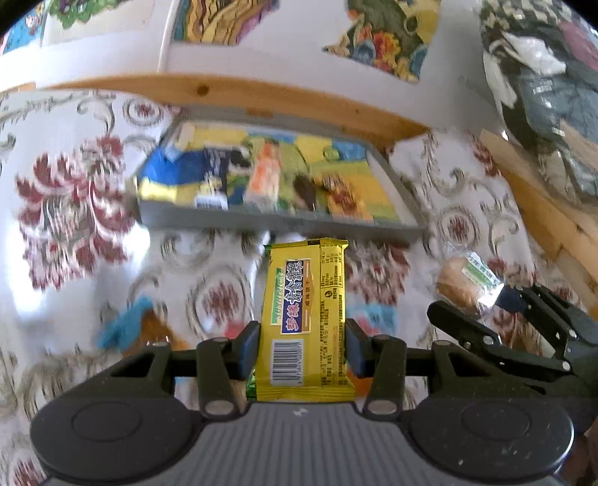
From the camera's viewpoint, is the yellow biscuit packet seen at 305,314 closer in than the wooden bed rail seen at 262,93? (Y/N) Y
How far would I have to move to get from the wooden bed rail seen at 262,93 to the blue-edged packet seen at 127,329 in a straight line? 411 mm
Depth reading at the surface at 262,82? 396 mm
Compute the norm of the vector from the grey tray seen at 277,220 to the yellow biscuit packet seen at 305,314. 165 mm
